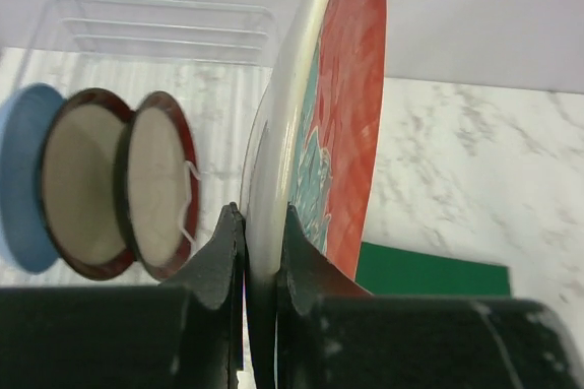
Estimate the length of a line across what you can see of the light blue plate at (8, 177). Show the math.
Real span ~ 16.8 cm
Edge pixels: (16, 266), (22, 88)
Span in the image = sqrt((22 - 16)**2 + (266 - 88)**2) = 178 px
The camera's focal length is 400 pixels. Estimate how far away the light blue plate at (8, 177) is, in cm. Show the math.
Distance from the camera = focal length * real span / span in the image = 400 * 16.8 / 178 = 37.8 cm
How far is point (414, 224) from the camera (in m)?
0.550
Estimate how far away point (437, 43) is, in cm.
58.1
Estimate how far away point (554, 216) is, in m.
0.573
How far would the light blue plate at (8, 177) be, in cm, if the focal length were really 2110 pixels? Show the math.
Distance from the camera = focal length * real span / span in the image = 2110 * 16.8 / 178 = 199.1 cm
